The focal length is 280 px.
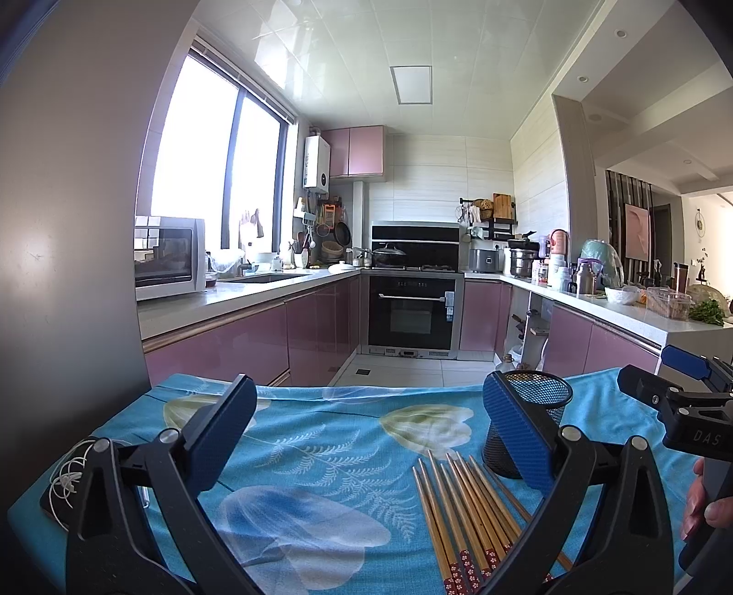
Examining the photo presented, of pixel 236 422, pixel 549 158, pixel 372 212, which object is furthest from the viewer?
pixel 372 212

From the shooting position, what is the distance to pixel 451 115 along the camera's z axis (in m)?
2.208

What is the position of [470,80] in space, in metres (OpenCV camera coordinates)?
(0.768, -1.626, 1.565)

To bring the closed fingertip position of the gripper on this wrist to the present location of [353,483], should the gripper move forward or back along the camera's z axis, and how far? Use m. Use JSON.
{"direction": "forward", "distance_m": 0.110}

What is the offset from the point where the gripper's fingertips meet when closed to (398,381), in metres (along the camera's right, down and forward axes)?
(0.223, 0.613, 1.940)

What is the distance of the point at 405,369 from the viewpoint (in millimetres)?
2301

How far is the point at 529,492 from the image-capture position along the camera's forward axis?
0.201 meters

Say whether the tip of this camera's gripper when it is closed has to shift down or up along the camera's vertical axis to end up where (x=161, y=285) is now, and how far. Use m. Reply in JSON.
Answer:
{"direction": "up", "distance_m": 0.066}

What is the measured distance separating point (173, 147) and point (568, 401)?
5.726ft

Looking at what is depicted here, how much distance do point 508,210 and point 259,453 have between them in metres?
3.068

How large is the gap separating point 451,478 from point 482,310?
7.545 ft

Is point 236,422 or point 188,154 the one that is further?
point 188,154

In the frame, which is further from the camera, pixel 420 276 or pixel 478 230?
pixel 478 230

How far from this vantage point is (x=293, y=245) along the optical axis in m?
2.341

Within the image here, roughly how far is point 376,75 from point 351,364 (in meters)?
2.370

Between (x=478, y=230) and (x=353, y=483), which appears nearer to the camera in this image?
(x=353, y=483)

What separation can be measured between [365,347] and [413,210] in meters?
1.514

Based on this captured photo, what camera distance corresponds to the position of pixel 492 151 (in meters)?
2.618

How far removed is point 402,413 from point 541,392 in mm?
196

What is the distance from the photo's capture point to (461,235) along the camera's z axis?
2.779 meters

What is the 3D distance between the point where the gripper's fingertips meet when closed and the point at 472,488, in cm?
21.1

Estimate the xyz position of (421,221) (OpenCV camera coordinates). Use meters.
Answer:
(0.561, -0.797, 2.903)

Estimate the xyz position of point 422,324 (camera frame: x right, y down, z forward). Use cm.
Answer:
(47.6, 25.6, 249.7)

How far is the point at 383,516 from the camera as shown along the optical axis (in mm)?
196

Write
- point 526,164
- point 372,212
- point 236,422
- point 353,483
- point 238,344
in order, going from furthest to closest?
1. point 372,212
2. point 526,164
3. point 238,344
4. point 353,483
5. point 236,422

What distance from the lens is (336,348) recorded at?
6.603ft

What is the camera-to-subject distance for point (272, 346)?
106.8 cm
